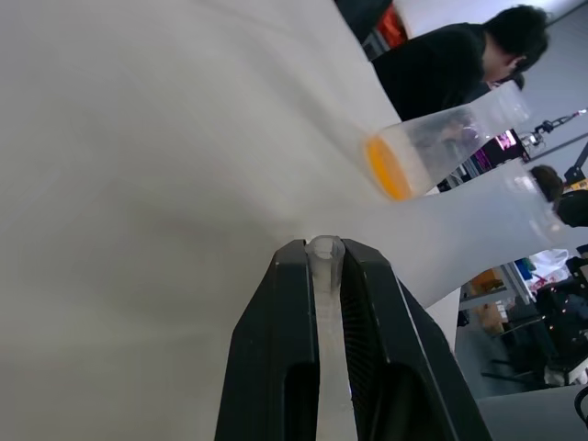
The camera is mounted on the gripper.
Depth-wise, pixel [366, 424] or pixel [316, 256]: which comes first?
pixel [366, 424]
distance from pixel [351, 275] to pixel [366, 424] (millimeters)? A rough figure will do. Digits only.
30
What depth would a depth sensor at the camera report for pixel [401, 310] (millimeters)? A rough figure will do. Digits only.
67
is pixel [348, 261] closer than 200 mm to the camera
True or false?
True.
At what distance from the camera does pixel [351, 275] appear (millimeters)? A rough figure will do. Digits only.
81
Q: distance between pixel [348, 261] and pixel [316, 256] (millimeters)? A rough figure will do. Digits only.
8
